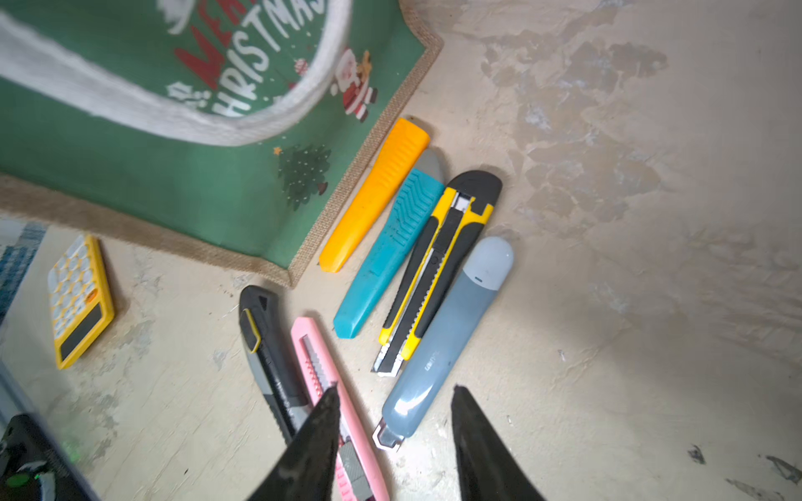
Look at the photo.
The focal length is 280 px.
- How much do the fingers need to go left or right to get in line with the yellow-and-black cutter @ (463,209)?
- 2 inches right
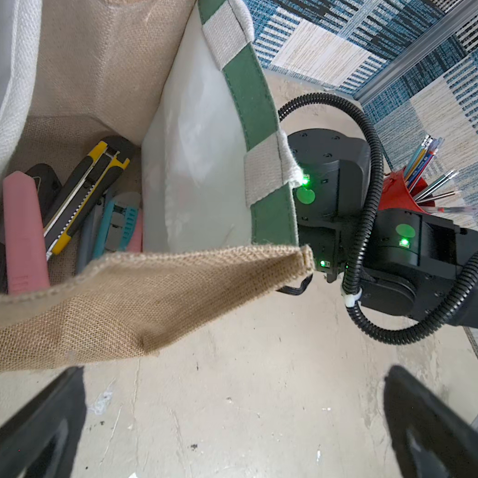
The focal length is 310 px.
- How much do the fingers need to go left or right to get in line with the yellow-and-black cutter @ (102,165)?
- 6 inches left
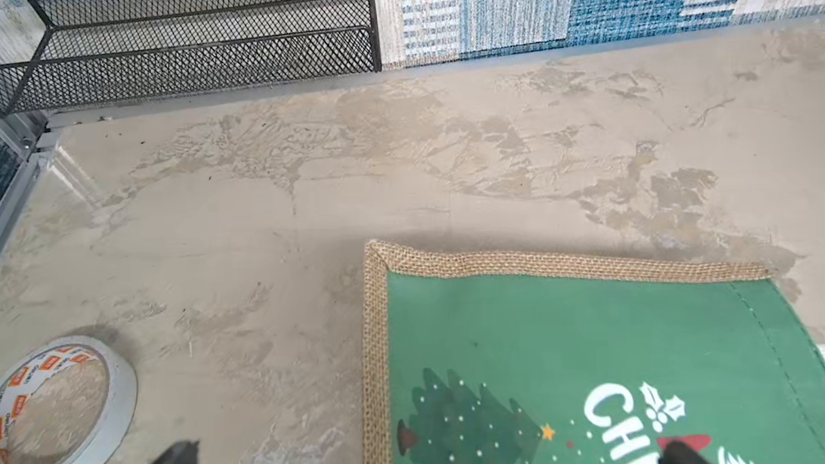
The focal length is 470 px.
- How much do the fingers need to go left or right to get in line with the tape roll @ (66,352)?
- 10 inches left
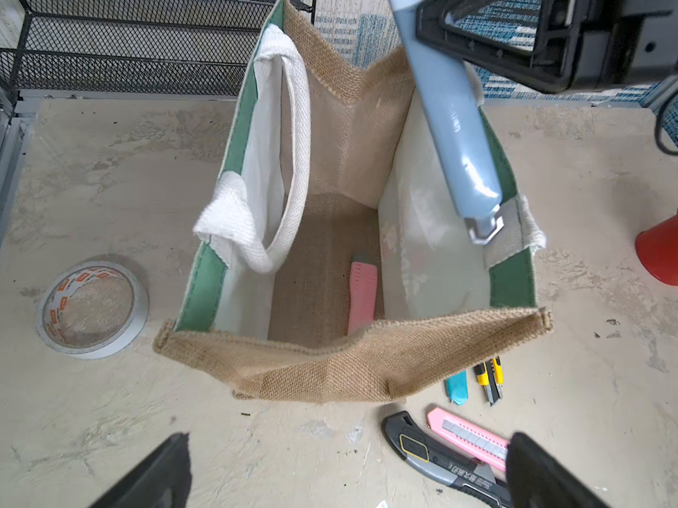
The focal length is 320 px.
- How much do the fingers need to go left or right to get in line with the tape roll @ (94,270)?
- 11 inches left
